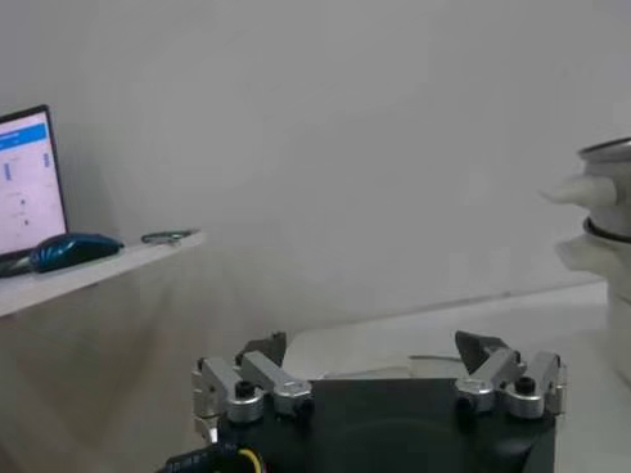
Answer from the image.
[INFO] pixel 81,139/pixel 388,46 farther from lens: pixel 81,139
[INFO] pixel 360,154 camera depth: 69.1 cm
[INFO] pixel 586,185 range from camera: 33.2 cm
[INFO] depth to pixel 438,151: 66.0 cm
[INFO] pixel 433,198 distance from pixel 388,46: 24.7 cm
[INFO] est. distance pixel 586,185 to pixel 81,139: 82.6 cm
